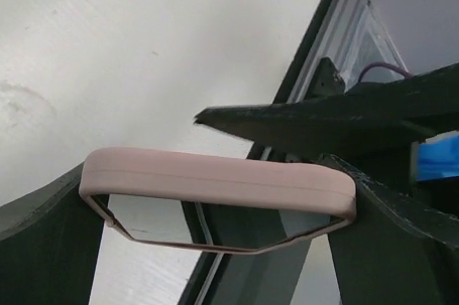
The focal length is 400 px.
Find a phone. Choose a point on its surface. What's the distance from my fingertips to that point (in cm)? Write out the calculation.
Where the fingertips would meet: at (216, 163), depth ~ 14.9 cm
Phone: at (152, 194), depth ~ 10.0 cm
Ahead = object depth - fingertip depth = 10.0 - 14.9 = -4.9 cm
Right of the fingertips ~ -1.6 cm
Down from the fingertips ~ 0.2 cm
Straight-line distance = sqrt(ahead**2 + right**2 + down**2) = sqrt((-4.9)**2 + (-1.6)**2 + 0.2**2) = 5.2 cm
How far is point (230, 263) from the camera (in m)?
0.438
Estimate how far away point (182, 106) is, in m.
0.410
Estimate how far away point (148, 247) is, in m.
0.369
